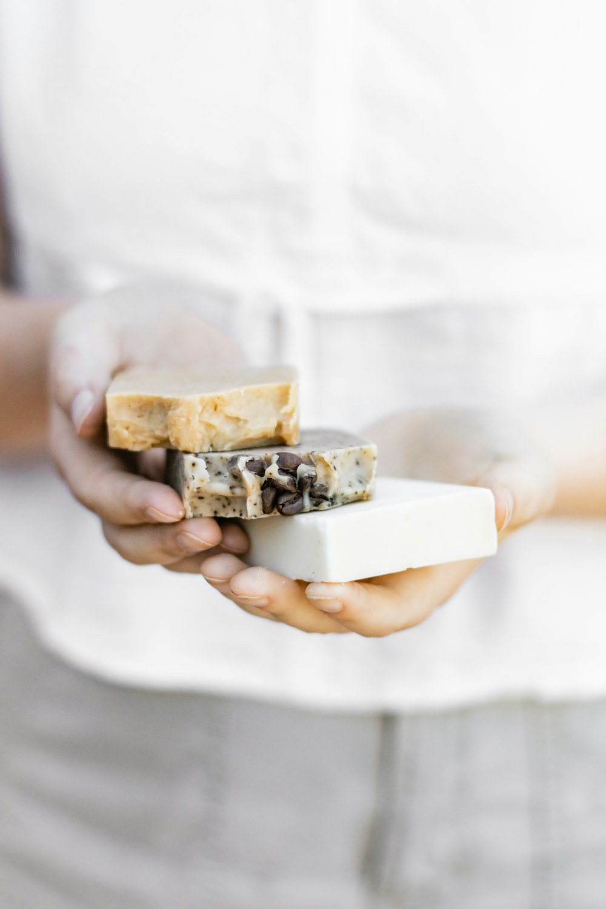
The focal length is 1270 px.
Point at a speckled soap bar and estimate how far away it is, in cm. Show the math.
Location: (276, 477)
Edges: (174, 488), (375, 466)
Size in pixels = sqrt((375 - 174)**2 + (488 - 466)**2) = 202 px
Real size ~ 6.8 cm
Distance from the camera = focal length * real size / size in pixels = 1270 * 6.8 / 202 = 42.8 cm
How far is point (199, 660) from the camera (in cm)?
53.8
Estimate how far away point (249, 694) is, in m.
0.534
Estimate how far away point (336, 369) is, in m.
0.524
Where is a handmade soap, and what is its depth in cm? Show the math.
Location: (379, 534)
Edges: (246, 556), (493, 516)
Size in pixels = sqrt((493 - 246)**2 + (556 - 516)**2) = 250 px
Real size ~ 8.2 cm
Distance from the camera = focal length * real size / size in pixels = 1270 * 8.2 / 250 = 41.7 cm
